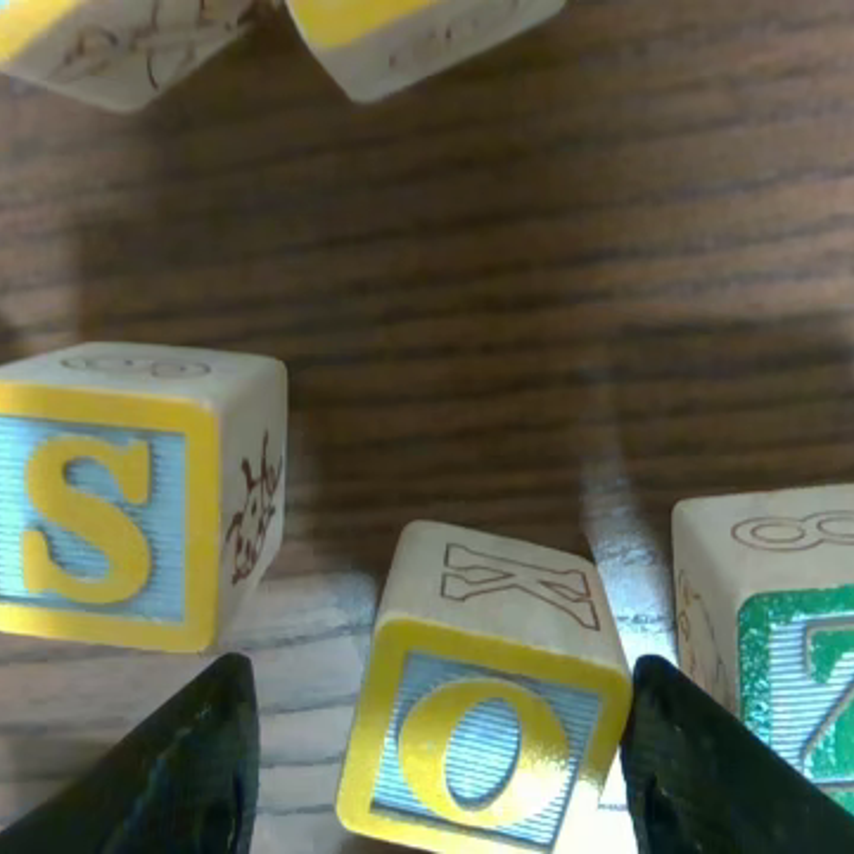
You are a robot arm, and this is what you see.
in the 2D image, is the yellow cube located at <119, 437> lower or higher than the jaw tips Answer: higher
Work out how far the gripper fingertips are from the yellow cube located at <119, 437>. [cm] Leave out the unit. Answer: 4.8
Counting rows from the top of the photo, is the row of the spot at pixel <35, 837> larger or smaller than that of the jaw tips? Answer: larger
